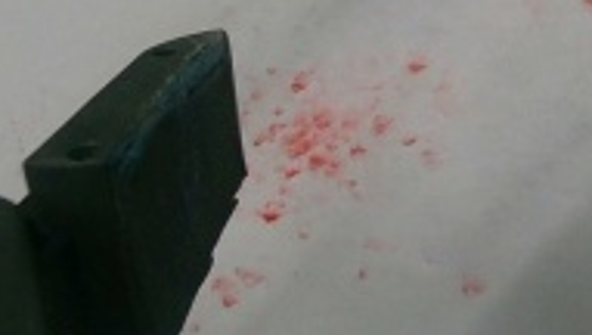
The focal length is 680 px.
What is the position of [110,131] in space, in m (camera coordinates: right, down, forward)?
(-0.021, -0.004, 0.084)

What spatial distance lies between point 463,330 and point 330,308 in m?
0.030

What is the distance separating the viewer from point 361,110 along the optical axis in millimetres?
169

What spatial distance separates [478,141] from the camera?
0.150 m

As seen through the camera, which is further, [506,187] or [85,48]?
[85,48]

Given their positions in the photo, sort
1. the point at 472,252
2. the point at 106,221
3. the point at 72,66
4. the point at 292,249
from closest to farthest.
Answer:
the point at 106,221, the point at 472,252, the point at 292,249, the point at 72,66

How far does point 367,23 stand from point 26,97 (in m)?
0.114

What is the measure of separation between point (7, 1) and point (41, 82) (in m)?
0.049

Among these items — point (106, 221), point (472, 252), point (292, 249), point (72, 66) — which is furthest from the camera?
point (72, 66)

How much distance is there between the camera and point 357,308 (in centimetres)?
14.6

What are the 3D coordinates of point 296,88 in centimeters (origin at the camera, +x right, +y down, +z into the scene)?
(0.1, -2.1, 18.1)

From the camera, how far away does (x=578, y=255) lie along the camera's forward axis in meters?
0.128

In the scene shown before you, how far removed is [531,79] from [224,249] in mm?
83

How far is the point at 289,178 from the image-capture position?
0.555ft

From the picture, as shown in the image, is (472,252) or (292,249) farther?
(292,249)

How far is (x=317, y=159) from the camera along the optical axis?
0.168m

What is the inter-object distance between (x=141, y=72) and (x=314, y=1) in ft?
0.341

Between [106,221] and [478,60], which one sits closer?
[106,221]

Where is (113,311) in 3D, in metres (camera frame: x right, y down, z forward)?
(-0.020, 0.016, 0.084)

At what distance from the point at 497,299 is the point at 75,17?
0.172 m

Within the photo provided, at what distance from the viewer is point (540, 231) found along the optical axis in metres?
0.134

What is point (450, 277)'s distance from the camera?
0.457ft

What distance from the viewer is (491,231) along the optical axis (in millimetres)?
139
